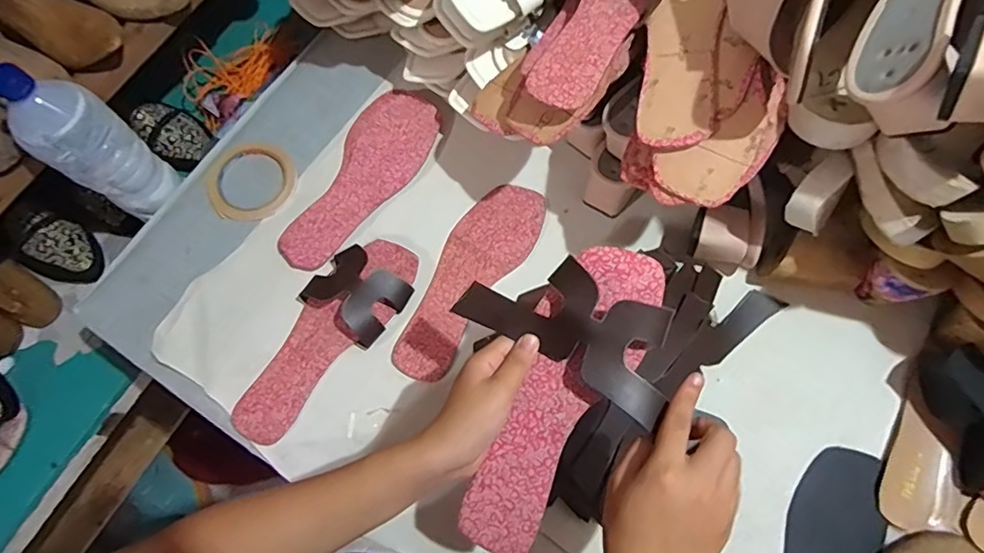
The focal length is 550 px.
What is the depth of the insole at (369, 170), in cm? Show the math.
Endpoints: (421, 94), (304, 270)
True size ≈ 24.1 cm
Size in the image = √((421 - 304)² + (270 - 94)²) = 211 px
Distance = focal length × true size / size in the image = 550 × 24.1 / 211 = 62.8 cm
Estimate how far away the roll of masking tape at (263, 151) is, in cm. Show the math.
Endpoints: (204, 181), (296, 181)
True size ≈ 10.7 cm
Size in the image = 296 - 204 = 92 px
Distance = focal length × true size / size in the image = 550 × 10.7 / 92 = 64.0 cm
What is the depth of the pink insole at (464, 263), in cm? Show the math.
Endpoints: (527, 188), (401, 373)
True size ≈ 24.0 cm
Size in the image = √((527 - 401)² + (373 - 188)²) = 224 px
Distance = focal length × true size / size in the image = 550 × 24.0 / 224 = 58.9 cm
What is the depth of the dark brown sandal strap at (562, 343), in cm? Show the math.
Endpoints: (469, 286), (667, 406)
True size ≈ 17.1 cm
Size in the image = √((667 - 469)² + (406 - 286)²) = 232 px
Distance = focal length × true size / size in the image = 550 × 17.1 / 232 = 40.5 cm
